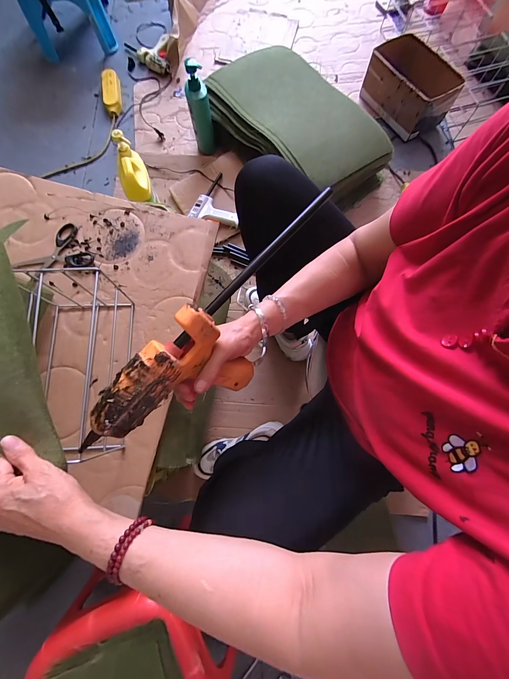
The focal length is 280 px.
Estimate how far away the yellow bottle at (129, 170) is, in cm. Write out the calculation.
Edges: (120, 129), (141, 202)
Real span ≈ 20.3 cm
Apparent span = √((141 − 120)² + (202 − 129)²) = 76 px
Distance from the camera = focal length × real span / apparent span = 280 × 20.3 / 76 = 74.8 cm
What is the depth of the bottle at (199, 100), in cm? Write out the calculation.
Edges: (188, 58), (211, 155)
Real span ≈ 31.5 cm
Apparent span = √((211 − 188)² + (155 − 58)²) = 100 px
Distance from the camera = focal length × real span / apparent span = 280 × 31.5 / 100 = 88.2 cm
